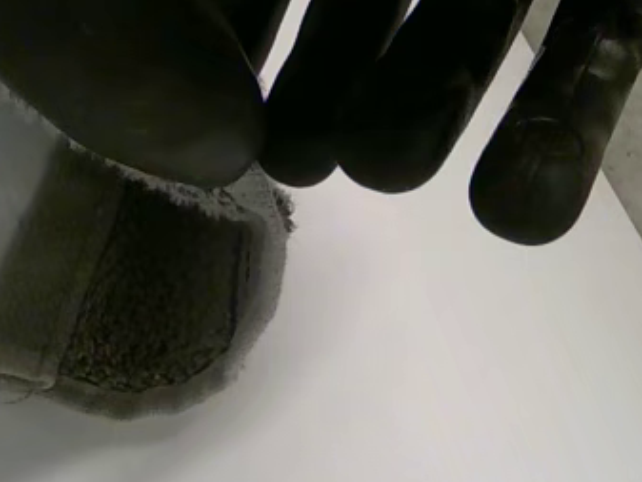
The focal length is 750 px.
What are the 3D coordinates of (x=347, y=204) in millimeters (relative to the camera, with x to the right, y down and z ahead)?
(11, -15, 321)

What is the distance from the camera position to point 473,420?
30.8 cm

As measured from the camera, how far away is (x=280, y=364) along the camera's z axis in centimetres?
24.3

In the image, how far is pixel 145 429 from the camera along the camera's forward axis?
0.637 ft

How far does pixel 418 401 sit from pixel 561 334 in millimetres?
163

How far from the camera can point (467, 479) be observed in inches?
11.15

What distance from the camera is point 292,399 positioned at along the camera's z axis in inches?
9.41

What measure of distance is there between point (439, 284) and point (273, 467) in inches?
5.90

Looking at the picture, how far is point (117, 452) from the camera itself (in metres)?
0.18

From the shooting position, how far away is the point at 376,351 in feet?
0.93

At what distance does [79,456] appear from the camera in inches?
6.97

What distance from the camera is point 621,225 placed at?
0.60 meters

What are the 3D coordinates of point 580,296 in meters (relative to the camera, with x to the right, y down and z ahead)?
(0.159, 0.034, 0.467)

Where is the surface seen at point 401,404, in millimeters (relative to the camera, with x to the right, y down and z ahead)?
(29, 60, 278)
